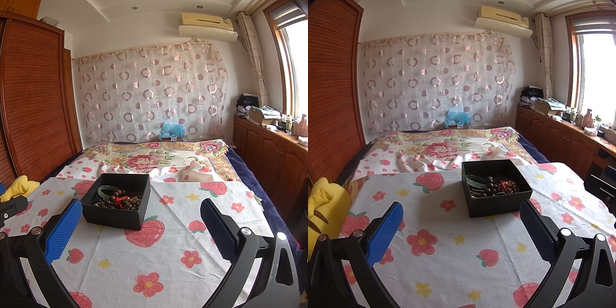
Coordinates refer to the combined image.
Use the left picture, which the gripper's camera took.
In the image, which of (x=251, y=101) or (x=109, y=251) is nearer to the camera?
(x=109, y=251)

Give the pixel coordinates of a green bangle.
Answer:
[108, 190]

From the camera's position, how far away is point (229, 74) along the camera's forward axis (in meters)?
1.743

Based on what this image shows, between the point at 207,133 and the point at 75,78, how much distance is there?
2.279m

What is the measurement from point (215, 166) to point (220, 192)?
30.09 inches

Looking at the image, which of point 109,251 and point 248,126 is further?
point 248,126

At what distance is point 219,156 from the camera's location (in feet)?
3.916

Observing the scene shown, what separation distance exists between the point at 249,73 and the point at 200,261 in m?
2.526

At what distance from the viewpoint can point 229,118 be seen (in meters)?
1.985

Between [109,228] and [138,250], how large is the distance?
82mm

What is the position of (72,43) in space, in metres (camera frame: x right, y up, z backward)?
(-1.343, 1.955, -1.670)

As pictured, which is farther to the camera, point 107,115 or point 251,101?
point 107,115

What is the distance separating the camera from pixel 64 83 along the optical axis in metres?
1.105

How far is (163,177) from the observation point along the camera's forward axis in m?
0.944

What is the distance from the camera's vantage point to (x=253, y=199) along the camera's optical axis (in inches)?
11.72

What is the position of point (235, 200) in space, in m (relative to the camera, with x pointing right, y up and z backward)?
(0.205, -0.111, -0.310)

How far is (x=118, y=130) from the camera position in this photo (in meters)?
2.219

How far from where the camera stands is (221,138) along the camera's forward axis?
209.8 centimetres
